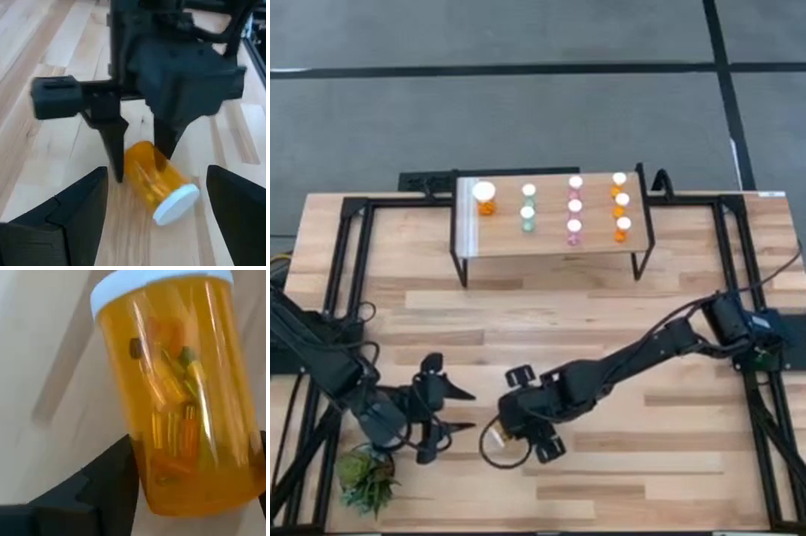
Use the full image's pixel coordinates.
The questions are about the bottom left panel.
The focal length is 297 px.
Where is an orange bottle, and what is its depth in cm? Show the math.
Position in the image: (184, 384)
Opposite edges: (120, 396), (245, 373)
Size in pixels = √((245 - 120)² + (396 - 373)²) = 127 px
Physical size ≈ 3.7 cm
Depth = focal length × physical size / size in pixels = 297 × 3.7 / 127 = 8.7 cm
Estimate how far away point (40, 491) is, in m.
0.115
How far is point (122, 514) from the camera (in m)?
0.087
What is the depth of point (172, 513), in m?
0.081
